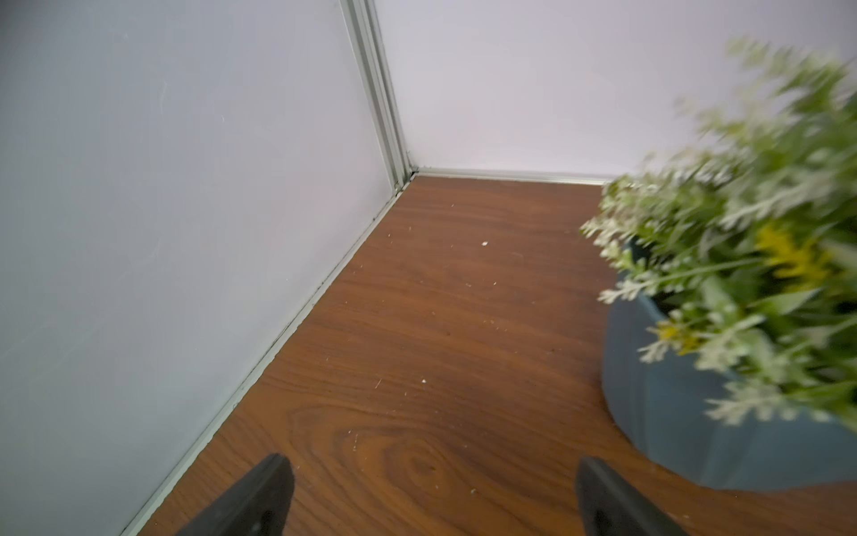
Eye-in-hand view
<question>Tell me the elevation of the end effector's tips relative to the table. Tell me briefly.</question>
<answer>To bring its tips level with the table, the hand must descend 5.2 inches.</answer>
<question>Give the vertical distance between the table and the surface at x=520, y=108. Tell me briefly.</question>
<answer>Measured up from the table, the surface at x=520, y=108 is at 3.3 inches.</answer>
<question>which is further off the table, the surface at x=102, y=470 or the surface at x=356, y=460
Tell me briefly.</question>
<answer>Of the surface at x=102, y=470 and the surface at x=356, y=460, the surface at x=102, y=470 is higher.</answer>
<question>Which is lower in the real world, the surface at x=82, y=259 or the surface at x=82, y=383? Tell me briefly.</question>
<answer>Of the surface at x=82, y=259 and the surface at x=82, y=383, the surface at x=82, y=383 is lower.</answer>
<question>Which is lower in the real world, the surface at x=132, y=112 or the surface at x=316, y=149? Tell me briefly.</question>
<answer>Of the surface at x=132, y=112 and the surface at x=316, y=149, the surface at x=316, y=149 is lower.</answer>
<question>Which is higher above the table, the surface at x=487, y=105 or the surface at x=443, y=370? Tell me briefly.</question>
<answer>The one that's higher is the surface at x=487, y=105.</answer>
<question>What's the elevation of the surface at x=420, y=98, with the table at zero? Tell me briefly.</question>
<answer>Measured up from the table, the surface at x=420, y=98 is at 4.0 inches.</answer>
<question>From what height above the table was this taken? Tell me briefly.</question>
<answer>The lens's height over the table is 9.3 inches.</answer>
